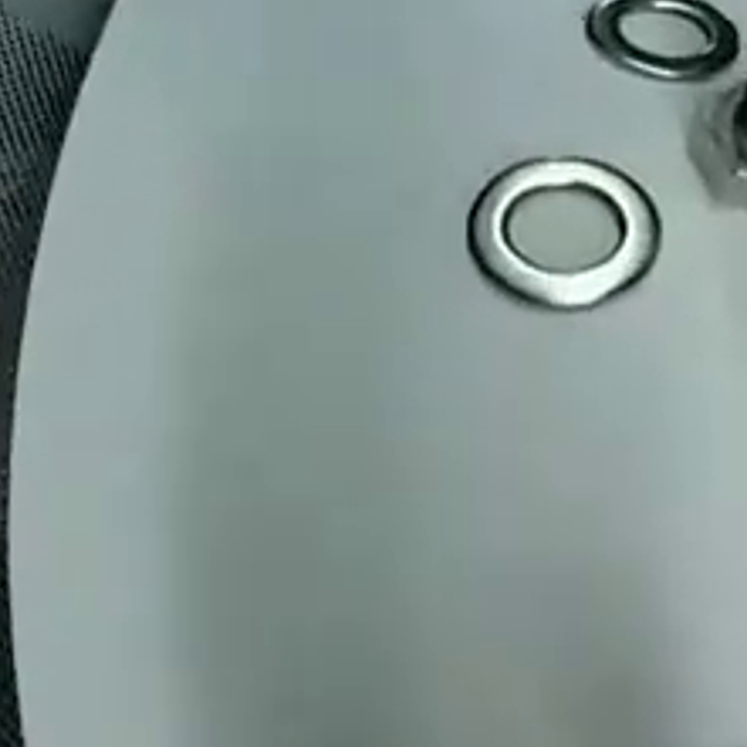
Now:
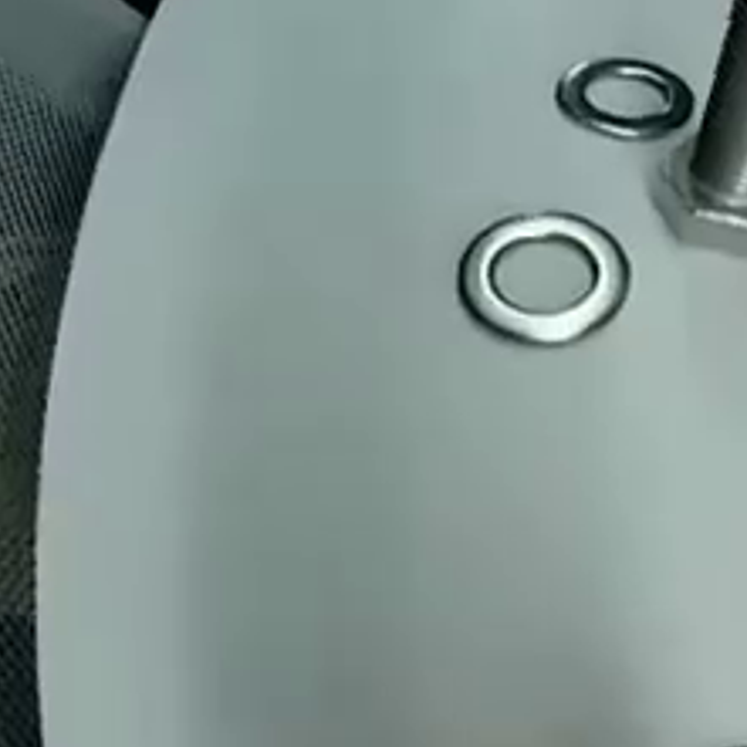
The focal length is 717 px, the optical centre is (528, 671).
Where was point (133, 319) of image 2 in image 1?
[111, 265]
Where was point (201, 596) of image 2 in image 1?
[181, 576]
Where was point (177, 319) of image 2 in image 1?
[158, 265]
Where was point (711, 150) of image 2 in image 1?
out of view
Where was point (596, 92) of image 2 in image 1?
[630, 26]
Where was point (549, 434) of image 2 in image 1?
[564, 410]
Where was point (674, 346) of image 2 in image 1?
[706, 318]
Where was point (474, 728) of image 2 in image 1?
[472, 730]
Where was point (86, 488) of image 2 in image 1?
[59, 453]
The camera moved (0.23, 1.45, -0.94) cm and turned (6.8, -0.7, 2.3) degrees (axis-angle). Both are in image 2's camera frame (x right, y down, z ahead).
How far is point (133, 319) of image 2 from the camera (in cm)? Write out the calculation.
Match in image 1: (111, 265)
Lens distortion: too large to triangulate
Estimated depth ≈ 14.1 cm
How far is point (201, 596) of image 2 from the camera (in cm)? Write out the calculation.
Match in image 1: (181, 576)
Lens distortion: too large to triangulate
Estimated depth ≈ 13.4 cm
